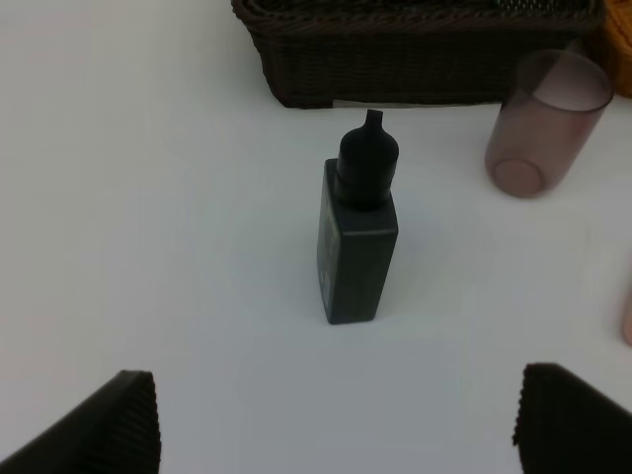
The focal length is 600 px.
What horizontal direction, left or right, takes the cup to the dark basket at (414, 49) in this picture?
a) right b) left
b) left

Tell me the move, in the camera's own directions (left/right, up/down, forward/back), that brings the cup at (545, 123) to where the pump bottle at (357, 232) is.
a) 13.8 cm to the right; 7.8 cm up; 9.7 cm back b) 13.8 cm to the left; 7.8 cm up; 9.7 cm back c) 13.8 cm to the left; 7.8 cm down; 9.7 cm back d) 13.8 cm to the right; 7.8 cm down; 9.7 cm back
c) 13.8 cm to the left; 7.8 cm down; 9.7 cm back

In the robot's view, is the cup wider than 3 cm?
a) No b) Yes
b) Yes

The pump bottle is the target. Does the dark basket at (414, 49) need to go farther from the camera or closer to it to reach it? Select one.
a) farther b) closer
b) closer

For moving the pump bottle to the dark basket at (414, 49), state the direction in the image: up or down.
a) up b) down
a) up

